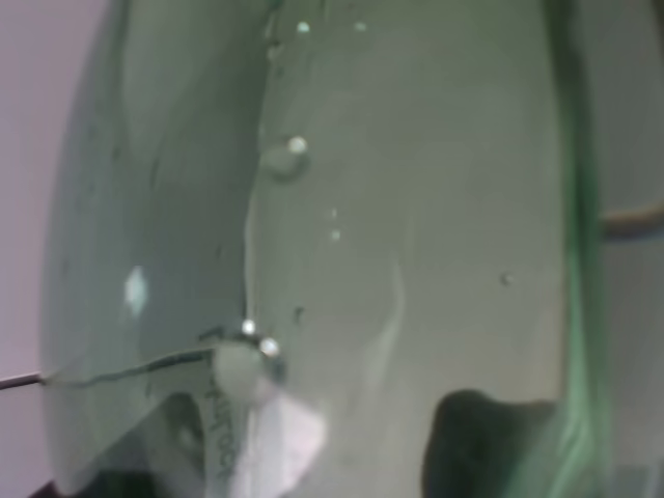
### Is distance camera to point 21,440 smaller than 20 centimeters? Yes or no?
No.

